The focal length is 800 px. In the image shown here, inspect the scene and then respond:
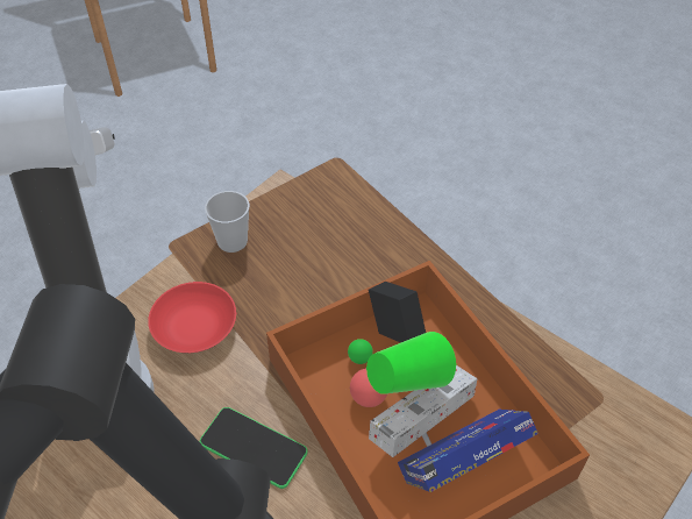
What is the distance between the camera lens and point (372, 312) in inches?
52.71

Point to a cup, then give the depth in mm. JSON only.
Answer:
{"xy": [228, 211], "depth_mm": 1441}

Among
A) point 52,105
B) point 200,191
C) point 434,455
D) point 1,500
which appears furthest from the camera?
point 200,191

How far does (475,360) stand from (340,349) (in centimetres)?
21.7

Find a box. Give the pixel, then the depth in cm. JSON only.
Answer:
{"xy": [420, 413], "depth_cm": 115.1}

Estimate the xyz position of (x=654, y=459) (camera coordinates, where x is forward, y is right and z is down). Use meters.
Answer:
(1.185, 0.451, 0.292)

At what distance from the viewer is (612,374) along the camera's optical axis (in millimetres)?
1279

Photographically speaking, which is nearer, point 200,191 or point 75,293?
point 75,293

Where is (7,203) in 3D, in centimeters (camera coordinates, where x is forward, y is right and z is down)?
(270.1, -115.1, -19.2)

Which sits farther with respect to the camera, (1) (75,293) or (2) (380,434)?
(2) (380,434)

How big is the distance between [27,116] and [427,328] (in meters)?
0.710

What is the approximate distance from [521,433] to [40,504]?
0.690 meters

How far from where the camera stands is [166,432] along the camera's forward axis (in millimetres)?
810

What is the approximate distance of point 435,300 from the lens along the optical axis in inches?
53.28

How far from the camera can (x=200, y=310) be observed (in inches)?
53.23

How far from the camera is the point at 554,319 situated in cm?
239.3

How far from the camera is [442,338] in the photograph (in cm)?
116.6

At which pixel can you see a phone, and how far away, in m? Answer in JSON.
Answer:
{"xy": [254, 446], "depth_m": 1.185}

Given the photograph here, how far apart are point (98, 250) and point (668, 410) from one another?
6.126ft

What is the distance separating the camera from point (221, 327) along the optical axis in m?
1.325
